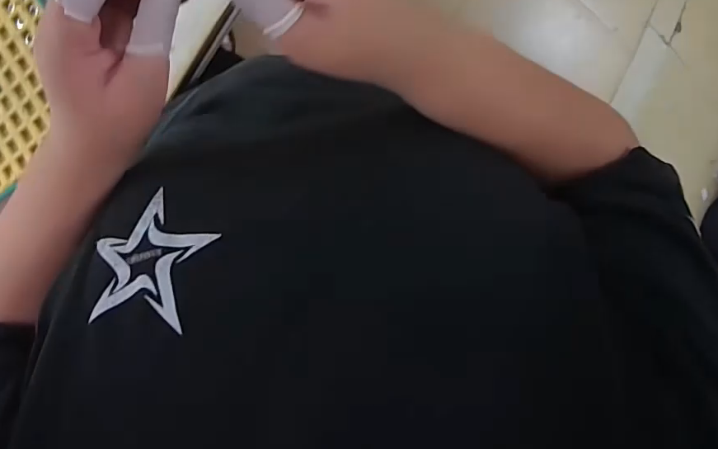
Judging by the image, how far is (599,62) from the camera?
4.622 ft

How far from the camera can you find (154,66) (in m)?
0.209

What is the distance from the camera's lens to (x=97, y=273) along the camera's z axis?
22.0 centimetres

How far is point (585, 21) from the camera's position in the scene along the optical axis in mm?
1366

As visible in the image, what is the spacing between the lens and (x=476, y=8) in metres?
1.307

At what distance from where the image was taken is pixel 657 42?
142.6 centimetres
